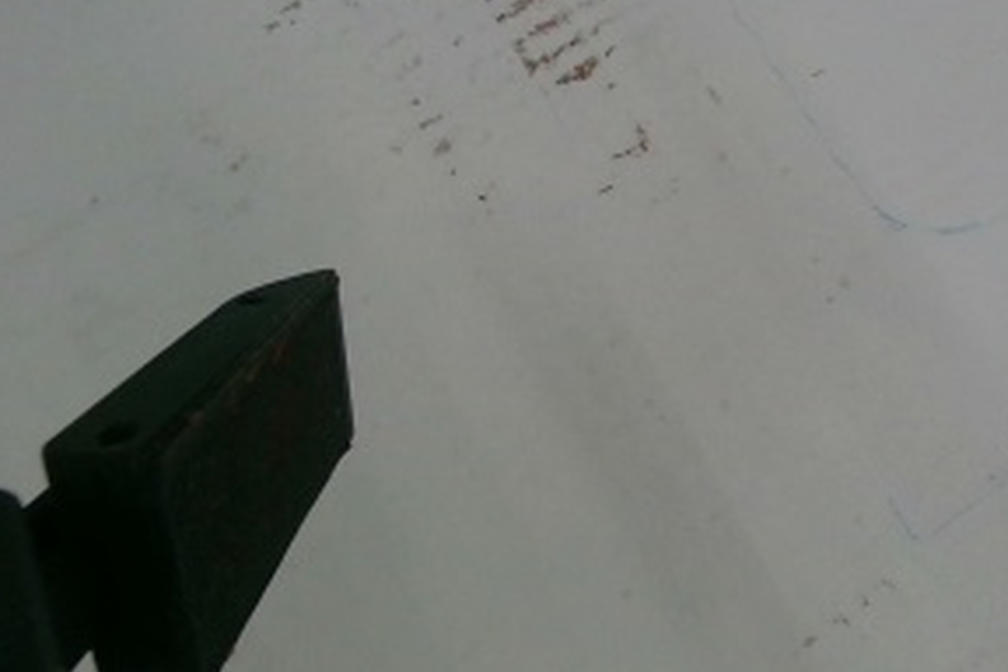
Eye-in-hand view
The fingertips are 13cm off the table.
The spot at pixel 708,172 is 0cm above the table.
